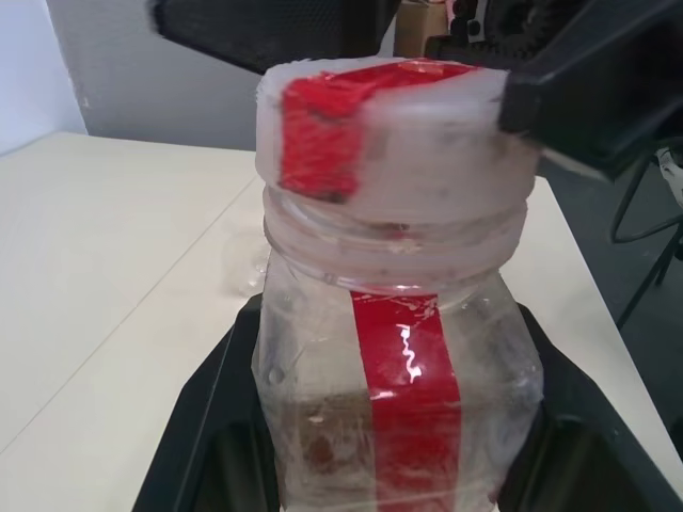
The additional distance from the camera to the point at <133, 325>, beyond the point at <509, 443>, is 27.1 centimeters.
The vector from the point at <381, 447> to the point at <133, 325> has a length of 32.3 centimeters.
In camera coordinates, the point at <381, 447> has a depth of 5.9 centimeters.
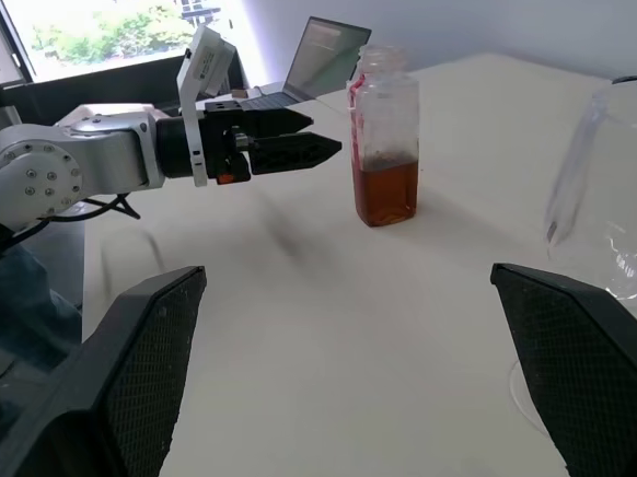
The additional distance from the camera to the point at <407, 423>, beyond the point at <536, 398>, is 16.4 centimeters.
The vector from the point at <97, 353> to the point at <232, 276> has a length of 31.4 centimeters.
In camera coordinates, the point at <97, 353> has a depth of 6.2 centimeters.
